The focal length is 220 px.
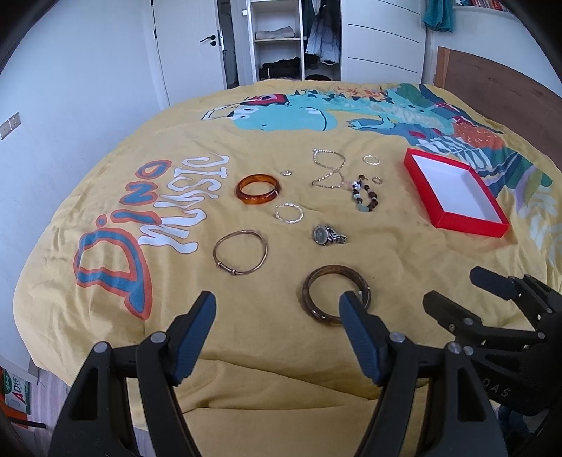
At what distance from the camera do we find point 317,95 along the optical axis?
76.6 cm

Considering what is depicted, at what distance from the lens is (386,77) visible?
119.3cm

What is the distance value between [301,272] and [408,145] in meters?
0.479

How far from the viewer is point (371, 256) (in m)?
0.255

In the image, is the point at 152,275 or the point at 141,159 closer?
the point at 152,275

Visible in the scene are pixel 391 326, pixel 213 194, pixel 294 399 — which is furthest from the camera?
pixel 213 194

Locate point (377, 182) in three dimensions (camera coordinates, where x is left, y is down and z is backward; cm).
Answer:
(-18.5, -10.0, -36.1)

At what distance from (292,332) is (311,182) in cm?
25.6

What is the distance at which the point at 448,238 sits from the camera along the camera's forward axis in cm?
26.3

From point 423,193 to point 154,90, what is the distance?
8.450 ft

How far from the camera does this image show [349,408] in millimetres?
136

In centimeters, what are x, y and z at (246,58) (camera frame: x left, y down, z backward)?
(24.9, -138.2, -123.8)

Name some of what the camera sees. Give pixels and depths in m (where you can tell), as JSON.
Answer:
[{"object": "dark brown mottled bangle", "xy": [335, 294]}, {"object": "amber resin bangle", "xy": [257, 188]}, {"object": "twisted silver ring-bracelet", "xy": [288, 212]}, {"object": "thin gold wire bangle", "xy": [240, 254]}, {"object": "silver chain necklace", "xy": [330, 165]}, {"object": "silver wristwatch", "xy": [328, 236], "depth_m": 0.278}]

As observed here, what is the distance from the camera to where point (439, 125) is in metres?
0.608

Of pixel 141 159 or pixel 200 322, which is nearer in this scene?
pixel 200 322

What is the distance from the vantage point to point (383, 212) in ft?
1.003

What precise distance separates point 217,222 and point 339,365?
9.42 inches

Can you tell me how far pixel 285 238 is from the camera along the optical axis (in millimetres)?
280
